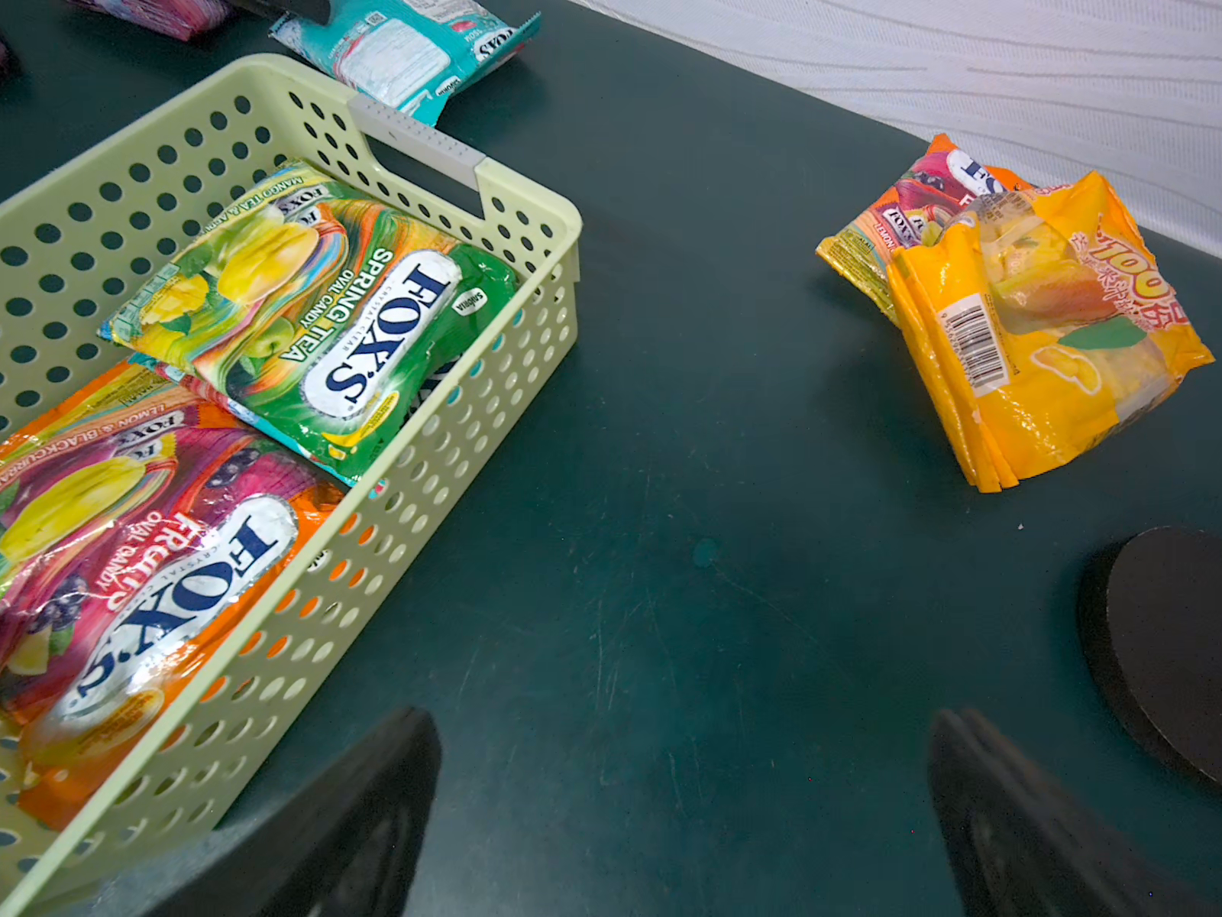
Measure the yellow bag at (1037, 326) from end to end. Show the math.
Physical size: about 13.9 cm
Endpoints: (970, 208), (1101, 438)
Size in pixels = sqrt((1101 - 970)^2 + (438 - 208)^2) = 265 px
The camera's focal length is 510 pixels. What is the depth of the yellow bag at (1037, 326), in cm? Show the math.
Depth = focal length * physical size / size in pixels = 510 * 13.9 / 265 = 26.8 cm
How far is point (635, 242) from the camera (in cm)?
36.4
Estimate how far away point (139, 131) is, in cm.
24.4
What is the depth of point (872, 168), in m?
0.424
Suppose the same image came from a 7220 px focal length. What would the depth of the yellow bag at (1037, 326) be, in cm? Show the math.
Depth = focal length * physical size / size in pixels = 7220 * 13.9 / 265 = 378.7 cm
